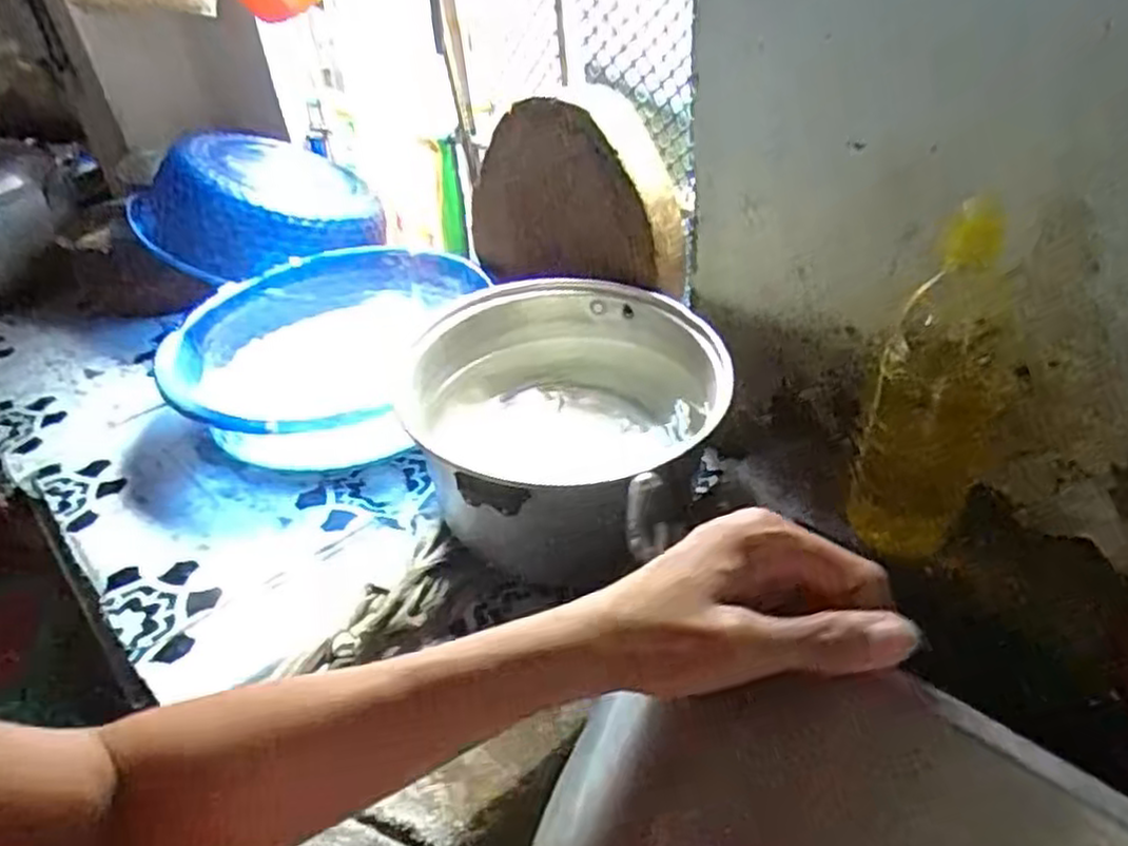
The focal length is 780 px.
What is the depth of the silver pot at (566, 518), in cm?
68.5
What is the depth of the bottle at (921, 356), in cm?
55.0
